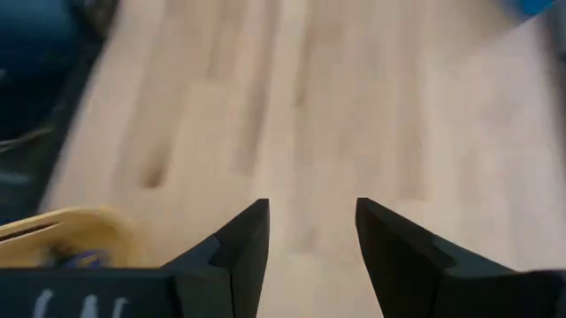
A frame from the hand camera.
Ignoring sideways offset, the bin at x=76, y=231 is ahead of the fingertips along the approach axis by 4.1 inches.
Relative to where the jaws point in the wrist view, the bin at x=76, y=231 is 3.2 inches down.
